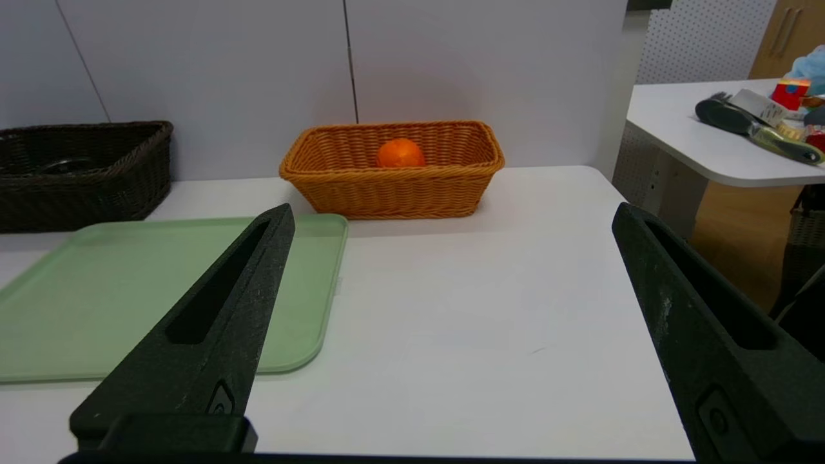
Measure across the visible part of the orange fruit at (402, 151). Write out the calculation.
Actual span ≈ 6.1 cm
Endpoints: (378, 153), (421, 151)
Span in the image = √((421 - 378)² + (153 - 151)²) = 43 px
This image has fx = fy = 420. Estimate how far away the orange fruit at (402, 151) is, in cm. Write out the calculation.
Depth = focal length · actual span / span in the image = 420 · 6.1 / 43 = 59.6 cm
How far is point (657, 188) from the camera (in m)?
0.966
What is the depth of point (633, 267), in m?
0.107
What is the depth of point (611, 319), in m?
0.410
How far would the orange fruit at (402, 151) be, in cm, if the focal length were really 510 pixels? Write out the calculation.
Depth = focal length · actual span / span in the image = 510 · 6.1 / 43 = 72.3 cm
